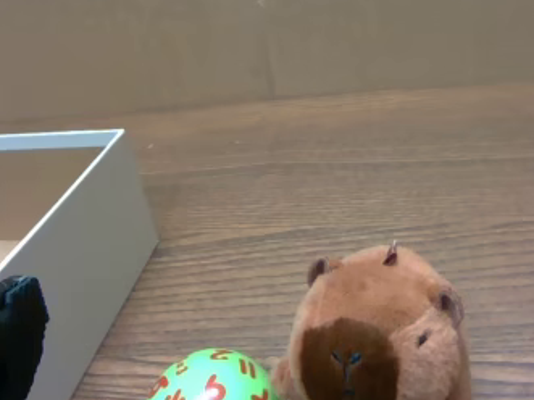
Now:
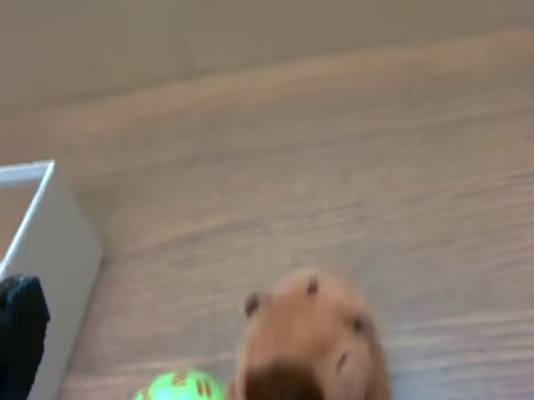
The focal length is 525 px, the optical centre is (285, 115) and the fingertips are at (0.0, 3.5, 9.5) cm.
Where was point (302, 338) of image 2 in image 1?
[375, 303]
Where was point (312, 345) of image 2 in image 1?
[387, 312]
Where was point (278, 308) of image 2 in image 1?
[348, 270]
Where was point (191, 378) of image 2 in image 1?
[233, 355]
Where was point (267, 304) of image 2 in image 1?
[335, 267]
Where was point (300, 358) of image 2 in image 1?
[372, 324]
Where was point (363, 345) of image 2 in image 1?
[449, 330]
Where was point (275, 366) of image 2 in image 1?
[339, 328]
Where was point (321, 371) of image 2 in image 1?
[398, 343]
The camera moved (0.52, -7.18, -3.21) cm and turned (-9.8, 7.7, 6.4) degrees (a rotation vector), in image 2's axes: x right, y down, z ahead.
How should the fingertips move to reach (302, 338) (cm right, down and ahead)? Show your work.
Same point in image 1: (375, 303)
Lens distortion: small
Without the rotation = (375, 303) rotated by (9.8, -7.7, -6.4) degrees = (316, 198)
Disparity in y = 198 - 338 = -140 px
Pixels from centre = 198 - 115 = 83 px
Depth = (focal length * move down - pixels from centre * move ahead) / disparity = (525 * (-7.18) - 83 * (-3.21)) / (-140) = (-3769.5 - (-266.43)) / (-140) = -3503.07 / (-140) = 25.0 cm
Right of the camera = (x - centre x) * depth / focal length = (302 - 285) * 25.0 / 525 = 0.8 cm
Down from the camera = (y - centre y) * depth / focal length = (338 - 115) * 25.0 / 525 = 10.6 cm
Offset = (right, down, depth) - fingertips = (0.8, 10.6, 25.0) - (0.0, 3.5, 9.5) = (0.8, 7.1, 15.5) cm
Is that point where the fingertips would close? no
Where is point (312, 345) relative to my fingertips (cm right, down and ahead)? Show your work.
Same point in image 1: (387, 312)
Lens distortion: small
Without the rotation = (387, 312) rotated by (9.8, -7.7, -6.4) degrees = (327, 204)
Disparity in y = 204 - 345 = -141 px
Pixels from centre = 204 - 115 = 89 px
Depth = (focal length * move down - pixels from centre * move ahead) / disparity = (525 * (-7.18) - 89 * (-3.21)) / (-141) = (-3769.5 - (-285.69)) / (-141) = -3483.81 / (-141) = 24.7 cm
Right of the camera = (x - centre x) * depth / focal length = (312 - 285) * 24.7 / 525 = 1.3 cm
Down from the camera = (y - centre y) * depth / focal length = (345 - 115) * 24.7 / 525 = 10.8 cm
Offset = (right, down, depth) - fingertips = (1.3, 10.8, 24.7) - (0.0, 3.5, 9.5) = (1.3, 7.3, 15.2) cm
Is that point where the fingertips would close? no
